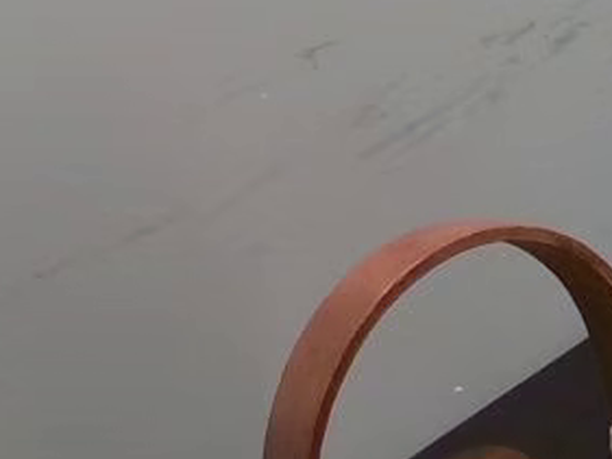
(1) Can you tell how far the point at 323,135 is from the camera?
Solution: roughly 17.1 in
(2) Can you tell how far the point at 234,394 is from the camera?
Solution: roughly 17.3 in
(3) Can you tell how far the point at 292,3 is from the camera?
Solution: roughly 16.4 in
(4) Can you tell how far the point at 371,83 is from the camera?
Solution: roughly 17.4 in
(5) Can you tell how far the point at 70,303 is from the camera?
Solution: roughly 15.7 in
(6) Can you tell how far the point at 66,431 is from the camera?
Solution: roughly 16.2 in
